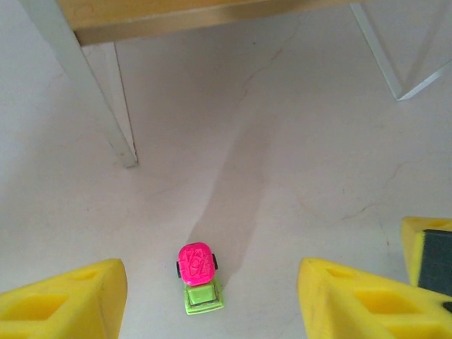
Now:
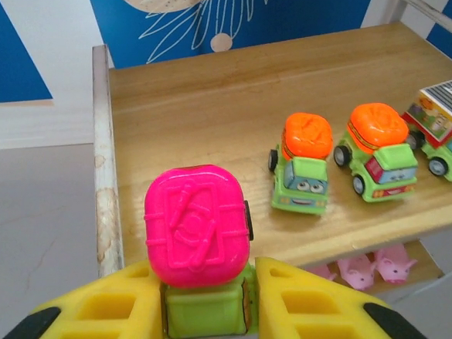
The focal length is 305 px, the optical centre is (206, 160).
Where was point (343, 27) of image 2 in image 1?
out of view
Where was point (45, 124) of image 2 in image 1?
out of view
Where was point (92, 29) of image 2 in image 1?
out of view
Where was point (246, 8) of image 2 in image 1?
out of view
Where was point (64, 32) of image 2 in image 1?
out of view
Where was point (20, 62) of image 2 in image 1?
out of view
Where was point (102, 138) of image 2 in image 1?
out of view
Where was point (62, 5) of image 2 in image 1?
out of view
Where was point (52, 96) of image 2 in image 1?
out of view
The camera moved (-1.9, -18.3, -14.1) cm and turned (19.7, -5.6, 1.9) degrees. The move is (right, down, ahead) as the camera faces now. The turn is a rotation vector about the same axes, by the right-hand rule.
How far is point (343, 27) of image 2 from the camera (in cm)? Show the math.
In image 1: out of view, so can't triangulate
Depth by eye ≈ 49.1 cm
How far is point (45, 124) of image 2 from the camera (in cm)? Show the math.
In image 1: out of view, so can't triangulate
Depth by eye ≈ 61.0 cm
